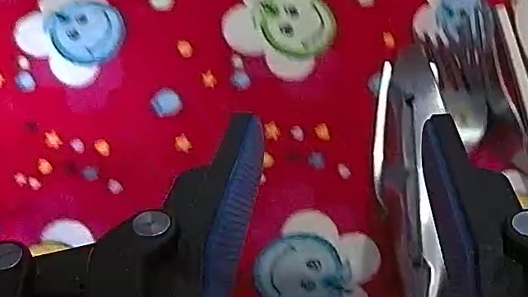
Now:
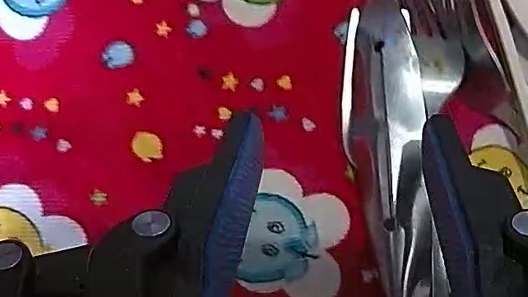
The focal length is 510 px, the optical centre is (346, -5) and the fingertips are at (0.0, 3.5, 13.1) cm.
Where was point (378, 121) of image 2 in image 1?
[408, 169]
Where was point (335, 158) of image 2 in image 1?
[367, 202]
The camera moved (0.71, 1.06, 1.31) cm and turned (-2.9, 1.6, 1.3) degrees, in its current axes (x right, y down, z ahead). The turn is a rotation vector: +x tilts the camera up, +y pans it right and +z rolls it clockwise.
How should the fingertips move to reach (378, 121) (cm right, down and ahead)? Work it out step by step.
Match in image 1: (408, 169)
Lens distortion: too large to triangulate
Depth ≈ 14.2 cm
Right of the camera = (x - centre x) · depth / focal length = (378 - 346) · 14.2 / 510 = 0.9 cm
Down from the camera = (y - centre y) · depth / focal length = (121 - (-5)) · 14.2 / 510 = 3.5 cm
From the fingertips = (right, down, depth) - fingertips = (0.9, 3.5, 14.2) - (0.0, 3.5, 13.1) = (0.9, 0.0, 1.1) cm
If I closed now, would that point be between the fingertips? maybe
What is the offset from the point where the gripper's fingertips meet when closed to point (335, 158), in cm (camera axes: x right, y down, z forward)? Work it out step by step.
Match in image 1: (367, 202)
Lens distortion: too large to triangulate
Depth ≈ 14.4 cm
Right of the camera ≈ -0.3 cm
Down from the camera ≈ 4.8 cm
From the fingertips = (right, down, depth) - fingertips = (-0.3, 4.8, 14.4) - (0.0, 3.5, 13.1) = (-0.3, 1.3, 1.3) cm
If I closed now, would that point be between the fingertips? maybe
